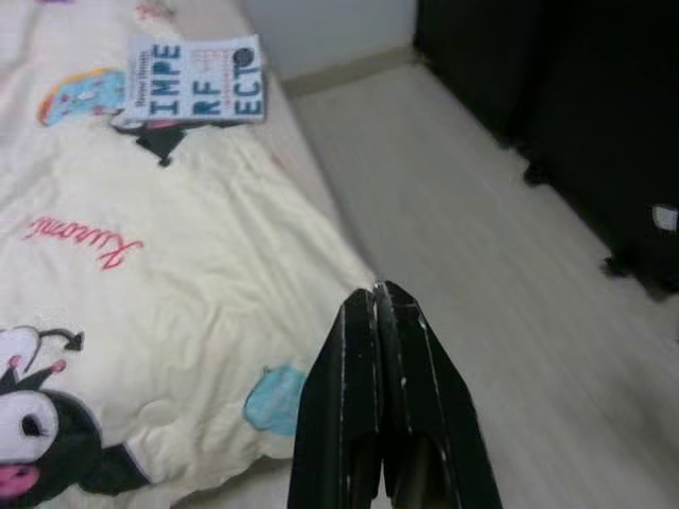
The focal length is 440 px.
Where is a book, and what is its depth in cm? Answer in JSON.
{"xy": [180, 80], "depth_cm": 65.2}
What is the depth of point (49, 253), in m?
0.483
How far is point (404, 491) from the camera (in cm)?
6.7
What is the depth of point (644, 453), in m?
0.756
